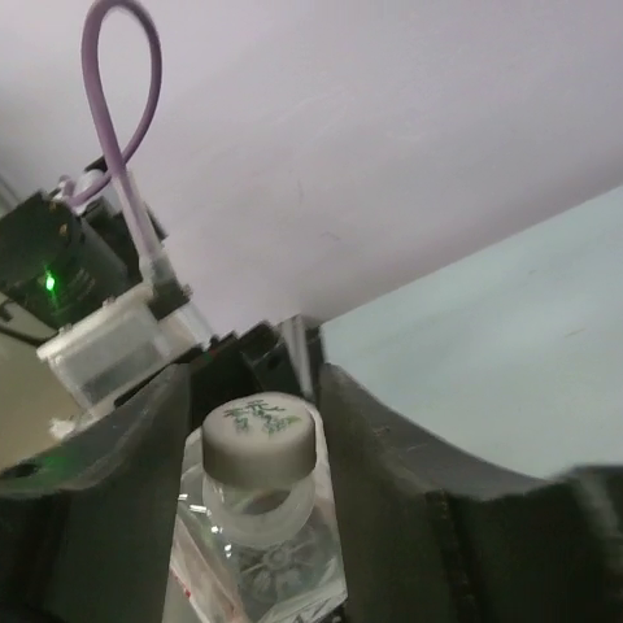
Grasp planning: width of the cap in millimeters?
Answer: Approximately 32 mm.
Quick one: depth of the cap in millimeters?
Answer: Approximately 143 mm.
